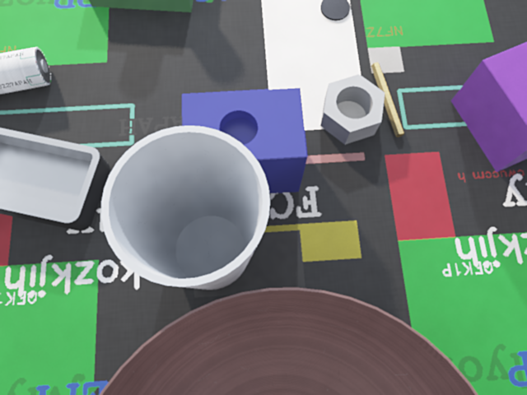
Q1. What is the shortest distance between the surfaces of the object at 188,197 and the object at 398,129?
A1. ~0.12 m

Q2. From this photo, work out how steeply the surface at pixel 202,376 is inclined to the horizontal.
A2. ~43 deg

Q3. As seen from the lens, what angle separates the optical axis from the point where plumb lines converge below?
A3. ~18 deg

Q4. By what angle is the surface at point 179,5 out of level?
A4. ~90 deg

